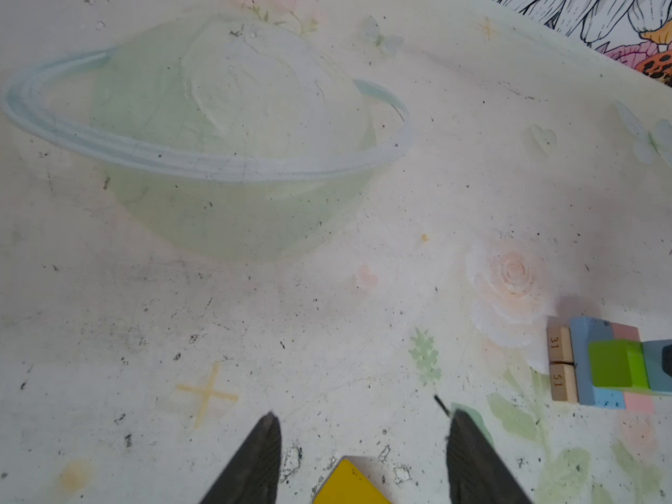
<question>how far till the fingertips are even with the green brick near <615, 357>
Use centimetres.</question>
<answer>11.9 cm.</answer>
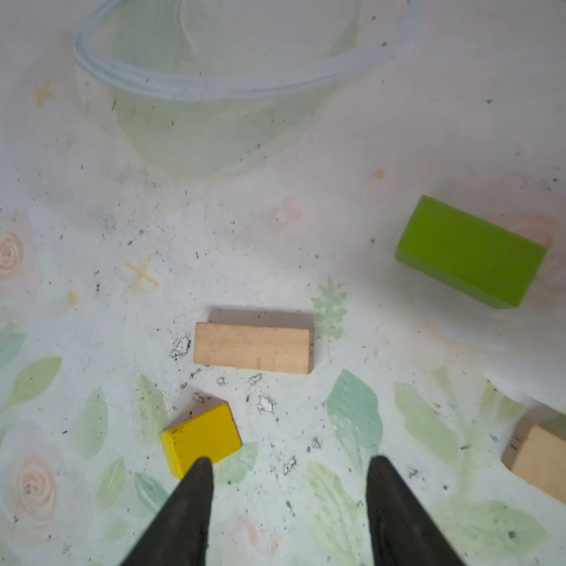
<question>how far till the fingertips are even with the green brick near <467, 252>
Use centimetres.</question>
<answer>8.8 cm.</answer>
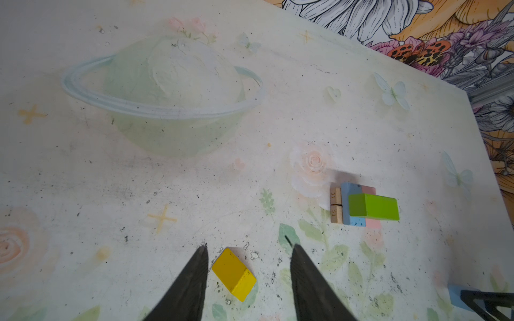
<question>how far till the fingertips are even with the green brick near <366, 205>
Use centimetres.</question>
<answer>12.6 cm.</answer>
